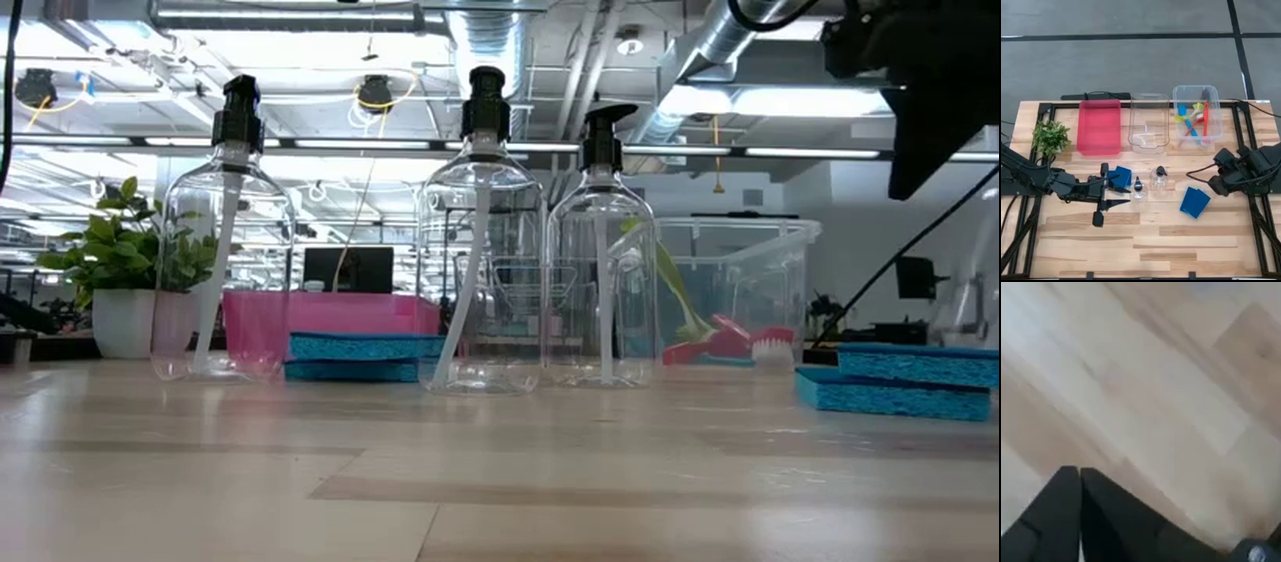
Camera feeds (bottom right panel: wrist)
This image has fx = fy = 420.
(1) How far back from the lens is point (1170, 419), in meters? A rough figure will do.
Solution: 0.27 meters
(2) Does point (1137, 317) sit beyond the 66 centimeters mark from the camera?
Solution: no
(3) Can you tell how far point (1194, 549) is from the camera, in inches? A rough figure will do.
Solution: 3 inches
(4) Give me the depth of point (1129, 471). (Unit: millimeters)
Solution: 264 millimeters
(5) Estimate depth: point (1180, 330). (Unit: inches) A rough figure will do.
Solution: 11 inches
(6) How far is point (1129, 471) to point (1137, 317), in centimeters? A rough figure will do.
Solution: 9 centimeters
